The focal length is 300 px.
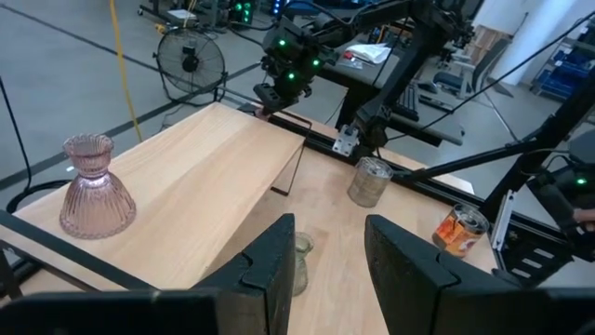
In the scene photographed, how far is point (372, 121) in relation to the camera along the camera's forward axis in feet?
2.51

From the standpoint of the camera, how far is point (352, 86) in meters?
1.04

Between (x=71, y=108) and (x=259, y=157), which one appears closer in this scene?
(x=259, y=157)

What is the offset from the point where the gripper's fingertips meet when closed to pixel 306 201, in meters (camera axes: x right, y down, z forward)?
(0.004, 0.049, 0.554)

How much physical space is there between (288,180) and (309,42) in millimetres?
301

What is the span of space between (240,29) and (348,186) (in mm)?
4778

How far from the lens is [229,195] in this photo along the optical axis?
1.314ft

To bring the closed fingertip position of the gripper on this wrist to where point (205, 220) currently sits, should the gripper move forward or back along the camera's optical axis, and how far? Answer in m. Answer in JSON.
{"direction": "forward", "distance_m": 0.247}

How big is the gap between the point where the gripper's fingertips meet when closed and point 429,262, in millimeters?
46

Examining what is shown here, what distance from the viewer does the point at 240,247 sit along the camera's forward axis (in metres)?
0.52

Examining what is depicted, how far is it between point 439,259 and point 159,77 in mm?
3246

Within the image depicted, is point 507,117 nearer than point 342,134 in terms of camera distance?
No

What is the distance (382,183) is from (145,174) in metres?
0.48

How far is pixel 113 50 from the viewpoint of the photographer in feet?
9.81

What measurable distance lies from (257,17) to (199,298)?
20.241ft

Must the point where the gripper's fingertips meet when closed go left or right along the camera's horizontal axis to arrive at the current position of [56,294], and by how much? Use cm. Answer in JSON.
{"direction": "left", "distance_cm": 4.0}

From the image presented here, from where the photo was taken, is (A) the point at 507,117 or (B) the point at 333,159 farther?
(A) the point at 507,117

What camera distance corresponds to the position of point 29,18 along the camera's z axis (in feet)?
9.94

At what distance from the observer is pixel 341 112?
109.5cm

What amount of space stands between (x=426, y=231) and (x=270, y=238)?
2.258ft

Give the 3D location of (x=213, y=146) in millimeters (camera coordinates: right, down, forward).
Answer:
(-138, -38, 482)

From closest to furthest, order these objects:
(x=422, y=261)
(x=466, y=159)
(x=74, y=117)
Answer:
(x=422, y=261), (x=466, y=159), (x=74, y=117)

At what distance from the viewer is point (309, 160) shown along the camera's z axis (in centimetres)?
79.9

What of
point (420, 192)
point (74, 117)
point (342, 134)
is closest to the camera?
point (420, 192)

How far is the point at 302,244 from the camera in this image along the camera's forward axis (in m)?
0.44

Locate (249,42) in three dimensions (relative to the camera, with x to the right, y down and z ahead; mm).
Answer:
(-753, -1923, 4509)

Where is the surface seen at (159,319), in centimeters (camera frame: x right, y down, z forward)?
(-1.7, 1.8, 3.6)
